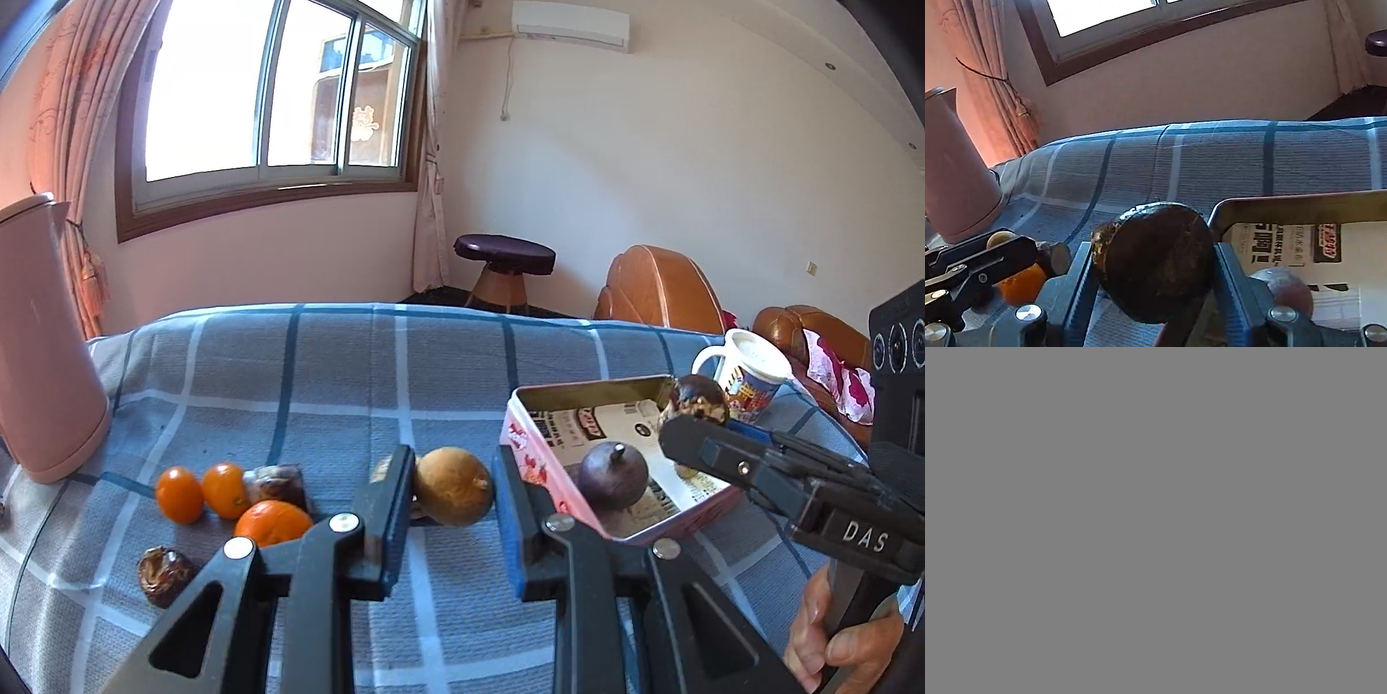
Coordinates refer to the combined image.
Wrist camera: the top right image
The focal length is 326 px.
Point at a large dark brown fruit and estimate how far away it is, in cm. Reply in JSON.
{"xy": [1154, 261], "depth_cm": 10.0}
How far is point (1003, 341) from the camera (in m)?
0.064
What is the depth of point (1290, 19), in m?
1.695
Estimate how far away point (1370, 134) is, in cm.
25.0
